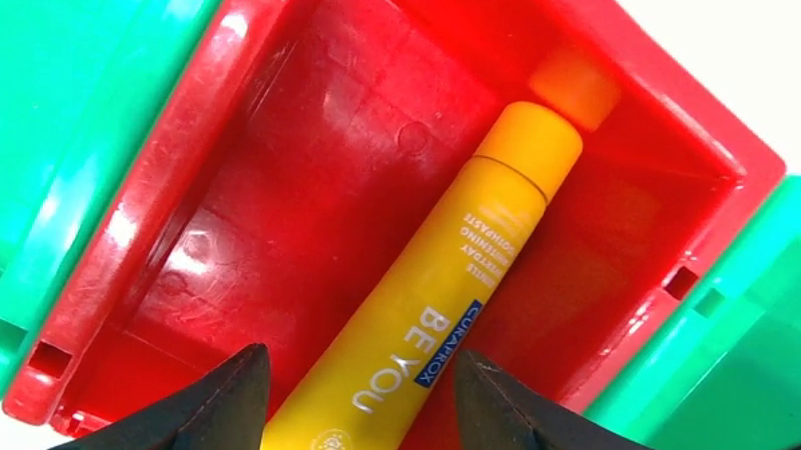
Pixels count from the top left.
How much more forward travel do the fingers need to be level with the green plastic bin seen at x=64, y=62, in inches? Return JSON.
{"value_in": 2.8}

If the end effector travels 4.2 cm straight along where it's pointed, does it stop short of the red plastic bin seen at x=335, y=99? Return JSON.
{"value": true}

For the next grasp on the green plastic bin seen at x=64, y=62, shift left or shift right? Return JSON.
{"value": "left"}

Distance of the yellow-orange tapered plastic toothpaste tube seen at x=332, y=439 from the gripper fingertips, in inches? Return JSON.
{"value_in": 1.3}

